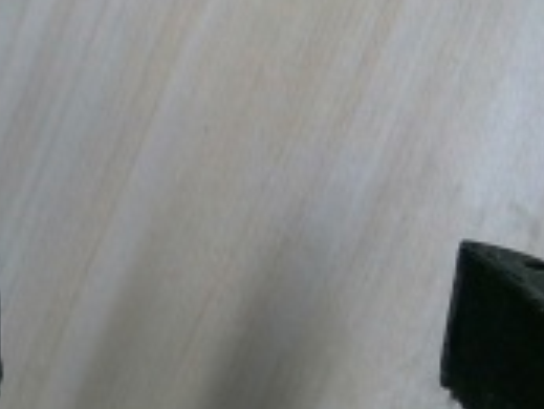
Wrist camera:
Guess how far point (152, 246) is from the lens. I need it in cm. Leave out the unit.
14.1

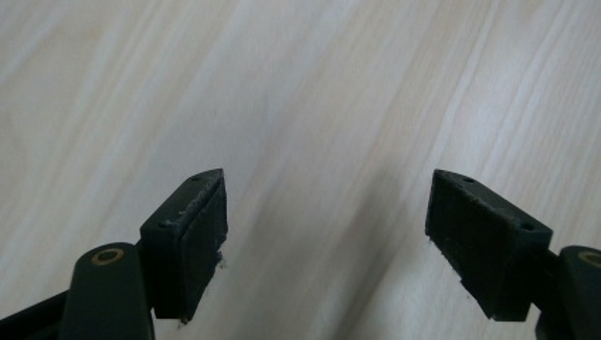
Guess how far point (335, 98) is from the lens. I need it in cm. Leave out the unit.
13.2

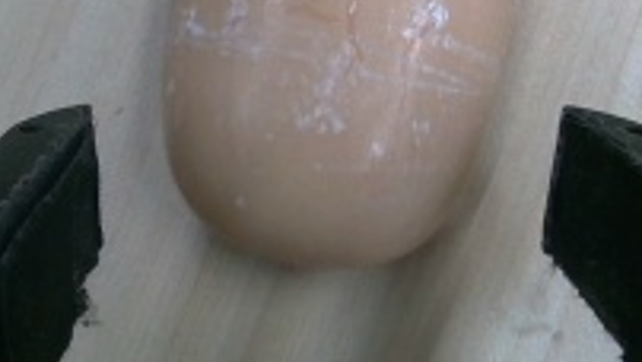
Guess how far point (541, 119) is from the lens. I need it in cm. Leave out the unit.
13.6

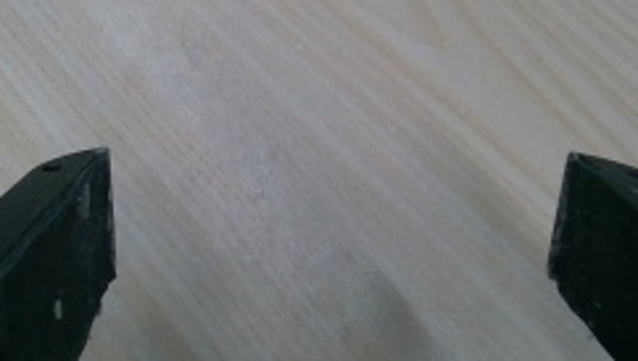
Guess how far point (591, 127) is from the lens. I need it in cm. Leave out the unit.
16.0

